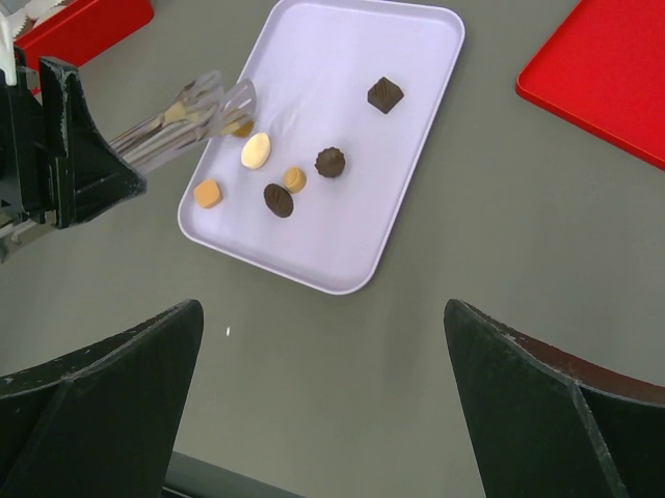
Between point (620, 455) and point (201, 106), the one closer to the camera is point (620, 455).
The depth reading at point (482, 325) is 11 cm.
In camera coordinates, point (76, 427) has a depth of 7 cm.
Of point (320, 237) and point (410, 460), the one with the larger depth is point (320, 237).
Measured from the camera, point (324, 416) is 35 cm away.
